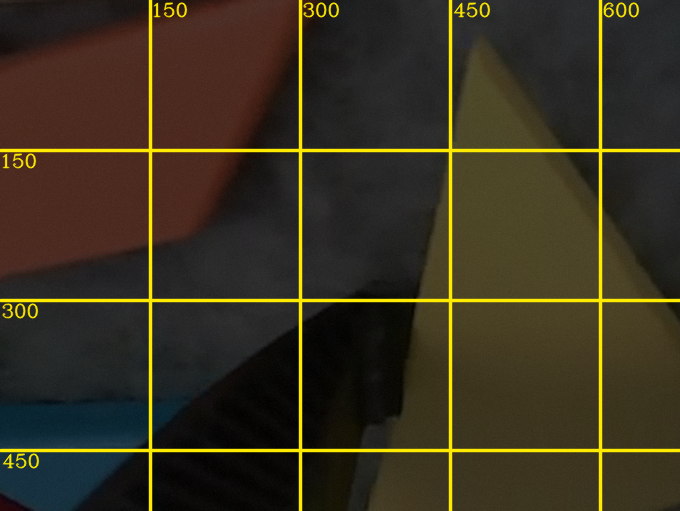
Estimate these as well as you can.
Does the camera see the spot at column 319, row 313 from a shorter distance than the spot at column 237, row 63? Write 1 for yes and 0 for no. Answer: 0
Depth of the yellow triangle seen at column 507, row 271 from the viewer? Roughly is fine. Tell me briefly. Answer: It's roughly 4 inches from the lens.
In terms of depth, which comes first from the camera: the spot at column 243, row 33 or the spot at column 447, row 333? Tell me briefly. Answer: The spot at column 243, row 33, I think.
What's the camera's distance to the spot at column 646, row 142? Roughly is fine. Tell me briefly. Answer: That's 4 inches.
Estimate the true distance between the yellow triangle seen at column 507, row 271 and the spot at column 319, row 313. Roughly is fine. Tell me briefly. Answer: Around 1 inch, point to point.
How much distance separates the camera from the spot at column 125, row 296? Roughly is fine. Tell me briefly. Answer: Estimated at 5 inches.
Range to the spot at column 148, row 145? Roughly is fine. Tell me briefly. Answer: 4 inches.
